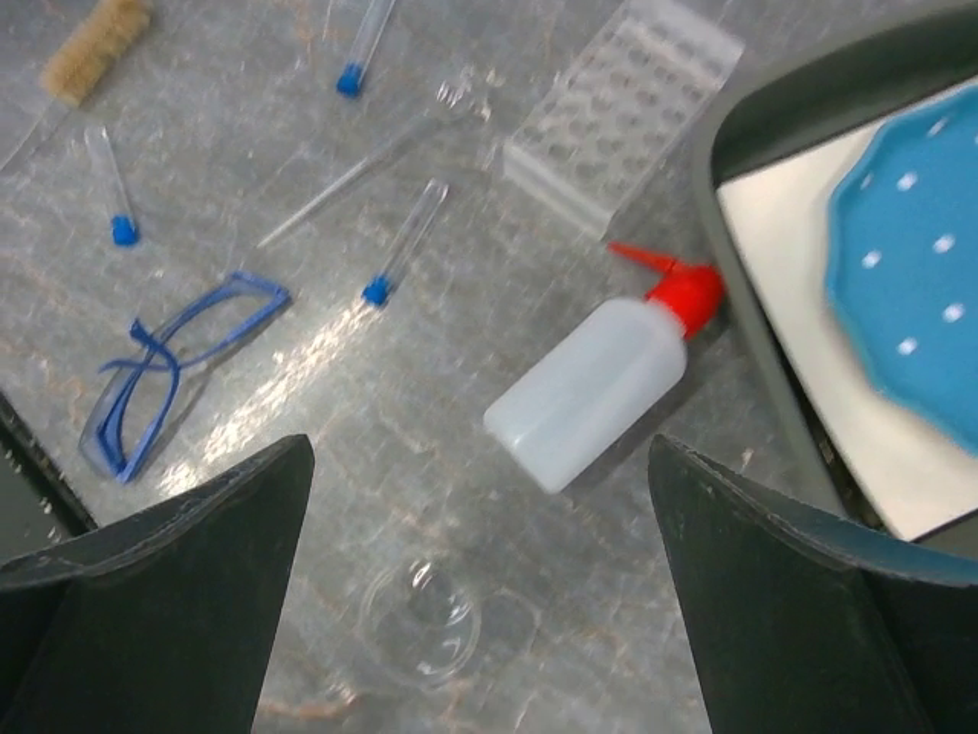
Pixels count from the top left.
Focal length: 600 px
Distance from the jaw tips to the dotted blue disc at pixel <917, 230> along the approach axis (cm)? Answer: ~17.3 cm
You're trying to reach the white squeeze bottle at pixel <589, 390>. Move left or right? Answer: right
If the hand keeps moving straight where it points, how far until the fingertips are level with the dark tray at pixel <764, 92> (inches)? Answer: ~9.2 in
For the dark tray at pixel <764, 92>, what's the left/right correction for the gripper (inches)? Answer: right 6.0 in
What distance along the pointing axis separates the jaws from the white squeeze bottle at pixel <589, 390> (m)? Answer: ~0.110 m
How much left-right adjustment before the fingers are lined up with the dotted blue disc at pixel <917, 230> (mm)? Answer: right 229 mm
